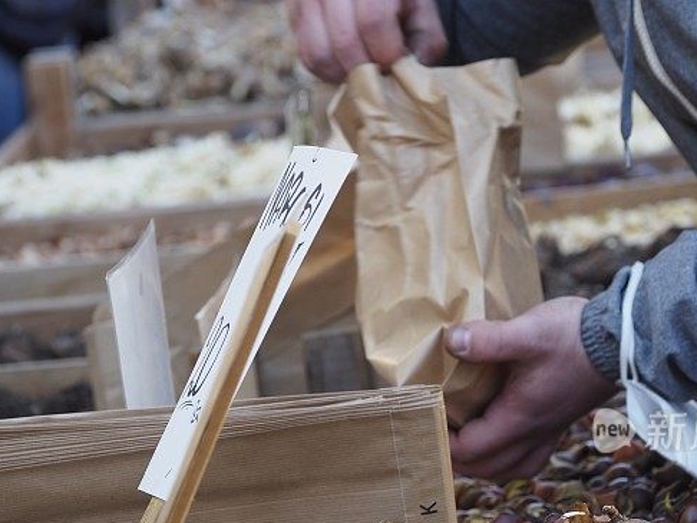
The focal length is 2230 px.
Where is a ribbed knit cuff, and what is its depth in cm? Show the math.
Pixel: (603, 333)
Opposite edges: (601, 293), (605, 378)
Apparent size = sqrt((605 - 601)^2 + (378 - 293)^2) = 85 px
Real size ≈ 5.6 cm
Distance from the camera = focal length * real size / apparent size = 2230 * 5.6 / 85 = 146.9 cm
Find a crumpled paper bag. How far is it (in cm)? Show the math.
Pixel: (436, 218)
Opposite edges: (430, 69), (451, 421)
Apparent size = sqrt((451 - 430)^2 + (421 - 69)^2) = 353 px
Real size ≈ 24.7 cm
Distance from the camera = focal length * real size / apparent size = 2230 * 24.7 / 353 = 156.0 cm
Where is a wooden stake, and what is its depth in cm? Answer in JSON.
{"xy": [185, 487], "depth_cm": 109.9}
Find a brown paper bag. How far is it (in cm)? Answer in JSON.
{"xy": [237, 495], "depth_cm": 131.1}
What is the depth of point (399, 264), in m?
1.541
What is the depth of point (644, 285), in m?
1.431
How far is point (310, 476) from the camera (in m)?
1.308
